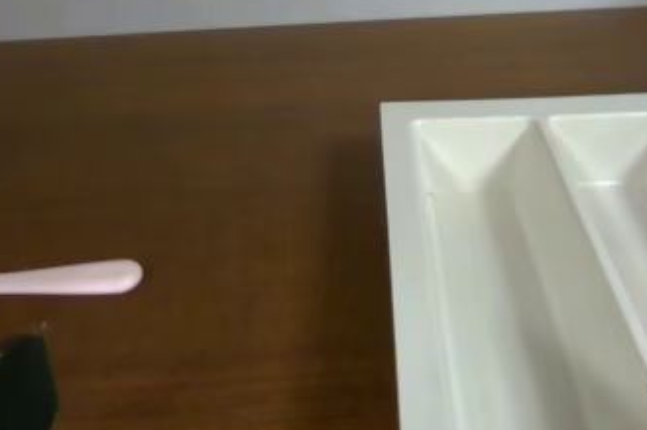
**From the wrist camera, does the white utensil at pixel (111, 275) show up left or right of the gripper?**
left

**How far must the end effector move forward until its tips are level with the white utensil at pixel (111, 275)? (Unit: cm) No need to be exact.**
20cm

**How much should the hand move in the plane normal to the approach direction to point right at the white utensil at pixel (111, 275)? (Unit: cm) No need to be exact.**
left: 13cm, down: 14cm

